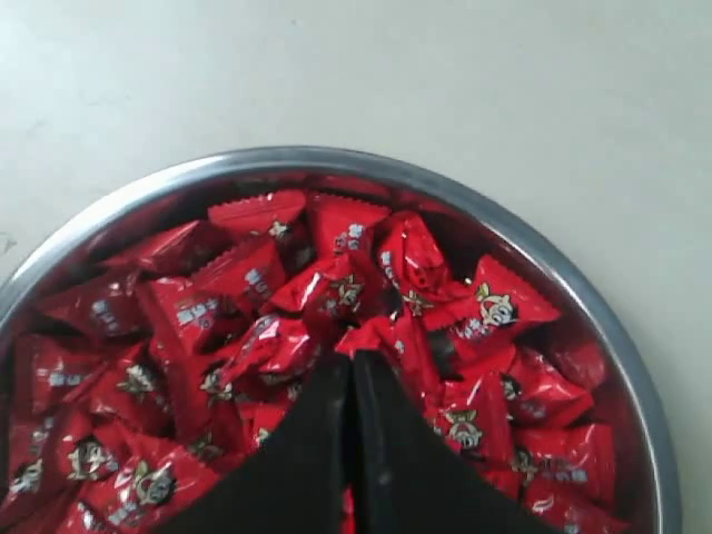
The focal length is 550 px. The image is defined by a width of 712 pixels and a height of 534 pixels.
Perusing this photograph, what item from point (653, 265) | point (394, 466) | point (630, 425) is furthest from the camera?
point (653, 265)

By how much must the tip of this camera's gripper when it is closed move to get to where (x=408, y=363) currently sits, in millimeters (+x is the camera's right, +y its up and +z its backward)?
(19, -9, -69)

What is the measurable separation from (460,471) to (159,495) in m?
0.137

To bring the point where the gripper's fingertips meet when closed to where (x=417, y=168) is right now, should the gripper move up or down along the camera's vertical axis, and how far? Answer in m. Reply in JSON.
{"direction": "up", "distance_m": 0.055}

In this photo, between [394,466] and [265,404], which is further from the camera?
[265,404]

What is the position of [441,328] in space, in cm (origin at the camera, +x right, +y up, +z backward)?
(3.1, -3.0, -19.6)

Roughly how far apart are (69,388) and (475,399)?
0.453 ft

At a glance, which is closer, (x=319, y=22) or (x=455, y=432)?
(x=455, y=432)

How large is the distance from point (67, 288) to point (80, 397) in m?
0.035

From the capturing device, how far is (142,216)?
0.179 m

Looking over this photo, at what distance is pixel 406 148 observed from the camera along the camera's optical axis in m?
0.207

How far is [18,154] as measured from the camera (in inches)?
8.34

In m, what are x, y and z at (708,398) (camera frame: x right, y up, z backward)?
(0.128, -0.056, -0.201)

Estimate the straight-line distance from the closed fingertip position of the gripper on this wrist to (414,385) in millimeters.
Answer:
76

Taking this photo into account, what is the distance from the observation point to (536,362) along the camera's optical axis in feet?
0.625

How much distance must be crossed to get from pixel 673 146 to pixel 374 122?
0.110 meters

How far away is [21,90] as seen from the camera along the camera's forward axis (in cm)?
21.2

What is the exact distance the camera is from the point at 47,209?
8.32 inches

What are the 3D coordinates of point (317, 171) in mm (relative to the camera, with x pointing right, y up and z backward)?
(-12, 23, -172)

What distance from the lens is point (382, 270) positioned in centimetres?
19.0

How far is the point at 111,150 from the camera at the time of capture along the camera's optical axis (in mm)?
211

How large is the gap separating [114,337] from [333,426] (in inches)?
5.31

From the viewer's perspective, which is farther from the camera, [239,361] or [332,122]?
[332,122]

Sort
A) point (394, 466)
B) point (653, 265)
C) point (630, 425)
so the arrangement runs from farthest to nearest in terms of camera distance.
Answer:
1. point (653, 265)
2. point (630, 425)
3. point (394, 466)

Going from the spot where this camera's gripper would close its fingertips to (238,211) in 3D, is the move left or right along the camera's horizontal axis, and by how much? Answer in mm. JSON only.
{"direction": "left", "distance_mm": 37}

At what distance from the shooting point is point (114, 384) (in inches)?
7.16

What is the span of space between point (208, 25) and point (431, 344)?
14.6 centimetres
